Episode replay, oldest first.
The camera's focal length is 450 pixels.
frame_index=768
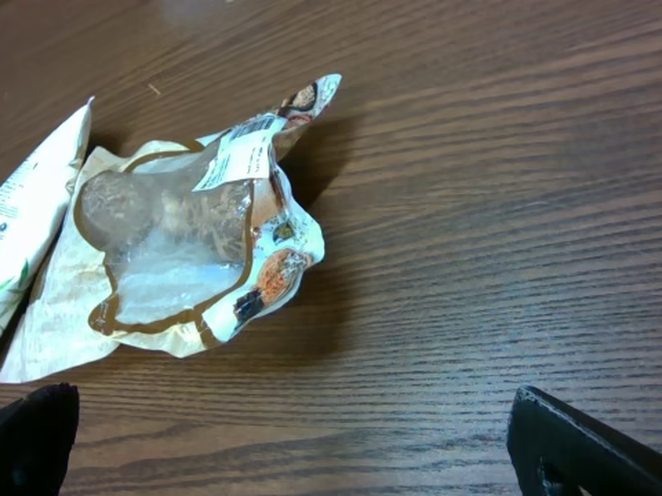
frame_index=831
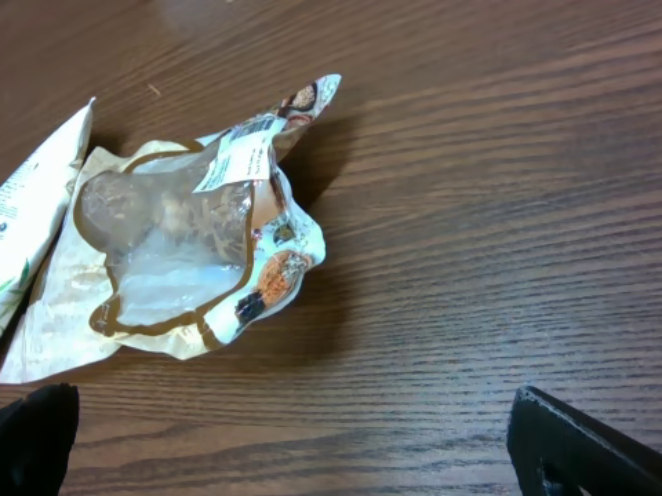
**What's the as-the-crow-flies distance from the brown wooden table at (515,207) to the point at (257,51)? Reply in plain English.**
Straight line: 208 mm.

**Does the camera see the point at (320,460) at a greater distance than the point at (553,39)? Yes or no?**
No

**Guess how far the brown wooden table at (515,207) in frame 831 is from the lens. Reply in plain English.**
I'd say 190 mm.

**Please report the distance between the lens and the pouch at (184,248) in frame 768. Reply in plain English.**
The camera is 201 mm from the pouch at (184,248) in frame 768.

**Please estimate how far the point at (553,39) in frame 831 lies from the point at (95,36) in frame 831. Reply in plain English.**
It comes to 408 mm.

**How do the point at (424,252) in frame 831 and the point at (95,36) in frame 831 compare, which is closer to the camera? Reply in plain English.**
The point at (424,252) in frame 831 sits closer.

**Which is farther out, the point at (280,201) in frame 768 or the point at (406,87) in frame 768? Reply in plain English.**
That's the point at (406,87) in frame 768.

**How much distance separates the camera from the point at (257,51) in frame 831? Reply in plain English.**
Its depth is about 305 mm.

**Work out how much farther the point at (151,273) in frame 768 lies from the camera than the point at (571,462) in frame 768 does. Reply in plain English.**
127 mm.

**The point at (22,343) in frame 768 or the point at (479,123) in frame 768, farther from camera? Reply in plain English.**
The point at (22,343) in frame 768 sits farther back.

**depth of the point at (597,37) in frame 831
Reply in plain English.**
Around 212 mm.

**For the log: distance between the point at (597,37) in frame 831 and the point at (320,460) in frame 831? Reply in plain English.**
Best guess: 219 mm.

